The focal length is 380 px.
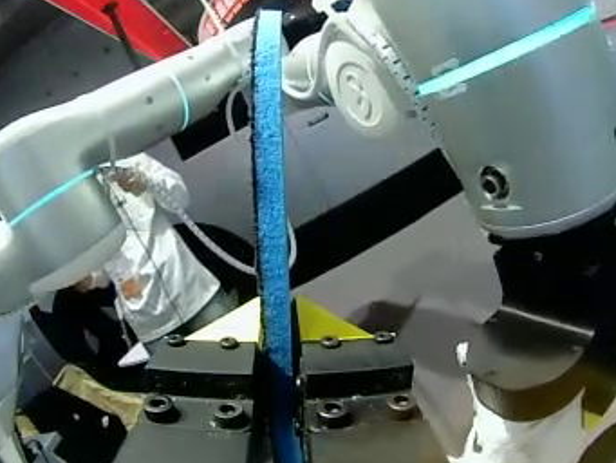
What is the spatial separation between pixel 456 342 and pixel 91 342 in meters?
3.18

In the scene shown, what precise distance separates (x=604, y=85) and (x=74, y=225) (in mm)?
438

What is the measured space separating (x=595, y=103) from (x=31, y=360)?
2.49 metres

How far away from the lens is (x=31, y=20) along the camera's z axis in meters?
4.51

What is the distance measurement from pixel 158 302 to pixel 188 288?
0.416 ft

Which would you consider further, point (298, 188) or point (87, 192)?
point (298, 188)

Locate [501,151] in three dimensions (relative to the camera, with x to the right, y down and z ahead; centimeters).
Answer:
(7.7, -2.9, 13.5)

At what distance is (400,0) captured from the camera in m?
0.13

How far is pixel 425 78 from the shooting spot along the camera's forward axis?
0.15 metres

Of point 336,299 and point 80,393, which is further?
point 80,393

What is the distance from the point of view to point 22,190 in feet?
1.04

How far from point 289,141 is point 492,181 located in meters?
2.53

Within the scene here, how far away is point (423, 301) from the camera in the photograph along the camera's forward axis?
68.7 centimetres

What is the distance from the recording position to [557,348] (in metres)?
0.14

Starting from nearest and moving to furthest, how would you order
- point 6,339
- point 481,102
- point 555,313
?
1. point 481,102
2. point 555,313
3. point 6,339

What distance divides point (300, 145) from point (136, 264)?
1.63 meters

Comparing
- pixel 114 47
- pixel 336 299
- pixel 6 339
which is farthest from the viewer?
pixel 114 47

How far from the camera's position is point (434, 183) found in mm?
2752

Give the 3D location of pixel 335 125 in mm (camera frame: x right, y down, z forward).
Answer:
(193, -730, 2589)

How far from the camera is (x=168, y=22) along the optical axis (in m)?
5.89

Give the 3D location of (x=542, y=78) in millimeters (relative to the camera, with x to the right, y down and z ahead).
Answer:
(85, -49, 110)

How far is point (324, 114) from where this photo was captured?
256.3 centimetres

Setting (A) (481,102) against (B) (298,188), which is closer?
(A) (481,102)
